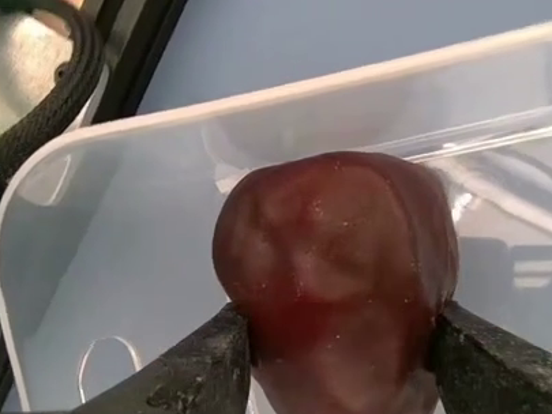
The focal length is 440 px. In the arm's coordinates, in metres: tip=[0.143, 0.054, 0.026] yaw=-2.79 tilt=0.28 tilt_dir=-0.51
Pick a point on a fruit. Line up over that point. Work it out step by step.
Fruit: pixel (335, 292)
Going straight down, the gripper lands at: (340, 323)
Offset right in the picture: about 0.001 m
Offset up in the picture: about 0.014 m
Picture right, in the arm's axes = (cos(yaw), sin(yaw)) = (cos(-2.79), sin(-2.79)) = (-0.939, -0.344)
Picture up, in the arm's axes = (-sin(yaw), cos(yaw)) = (0.344, -0.939)
Move = offset right * picture right + offset up * picture up = 0.001 * (-0.939, -0.344) + 0.014 * (0.344, -0.939) = (0.004, -0.013) m
Target = tip + move = (0.143, 0.054) + (0.004, -0.013) = (0.147, 0.041) m
Length of the move = sqrt(0.004^2 + (-0.013)^2) = 0.014 m
Lined up already (within 0.02 m)? 0.014 < 0.02, so yes
